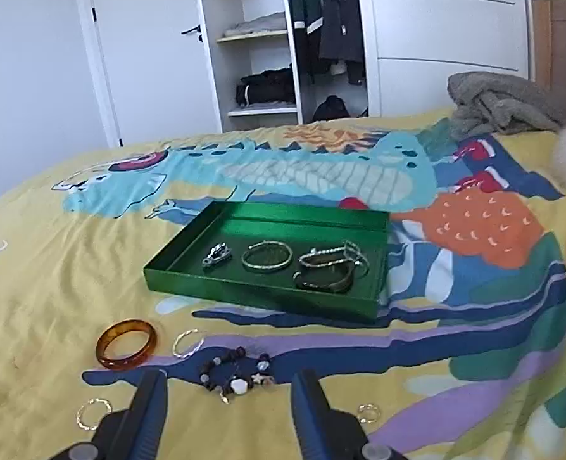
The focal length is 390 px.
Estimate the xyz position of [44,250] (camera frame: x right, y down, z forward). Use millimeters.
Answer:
(-446, 29, 632)

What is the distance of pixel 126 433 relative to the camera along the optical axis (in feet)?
0.253

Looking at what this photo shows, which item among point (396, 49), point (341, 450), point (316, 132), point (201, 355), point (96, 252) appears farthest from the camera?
point (396, 49)

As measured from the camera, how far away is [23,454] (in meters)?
0.264

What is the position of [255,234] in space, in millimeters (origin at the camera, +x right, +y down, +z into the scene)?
(-43, 7, 608)

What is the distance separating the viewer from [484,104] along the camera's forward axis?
795 mm

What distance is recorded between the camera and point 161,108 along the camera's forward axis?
95.69 inches

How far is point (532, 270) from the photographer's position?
1.278 ft

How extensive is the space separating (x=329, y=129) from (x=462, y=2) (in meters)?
0.883

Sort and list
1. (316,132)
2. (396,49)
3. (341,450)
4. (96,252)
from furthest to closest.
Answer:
(396,49), (316,132), (96,252), (341,450)

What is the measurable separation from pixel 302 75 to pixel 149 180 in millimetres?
1084

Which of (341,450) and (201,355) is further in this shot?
(201,355)

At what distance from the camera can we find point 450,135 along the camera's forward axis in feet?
3.050

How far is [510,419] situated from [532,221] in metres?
0.287

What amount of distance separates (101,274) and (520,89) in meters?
0.980

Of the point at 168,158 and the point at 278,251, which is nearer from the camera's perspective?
the point at 278,251

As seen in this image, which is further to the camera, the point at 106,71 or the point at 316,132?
the point at 106,71

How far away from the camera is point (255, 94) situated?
1.858 m

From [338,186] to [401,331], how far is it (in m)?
0.398

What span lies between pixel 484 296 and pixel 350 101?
1.678 meters

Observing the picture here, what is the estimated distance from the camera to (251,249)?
0.561 meters

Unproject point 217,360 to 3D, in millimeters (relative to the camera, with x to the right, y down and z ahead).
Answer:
(-64, 128, 365)

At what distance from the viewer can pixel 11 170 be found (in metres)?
1.819
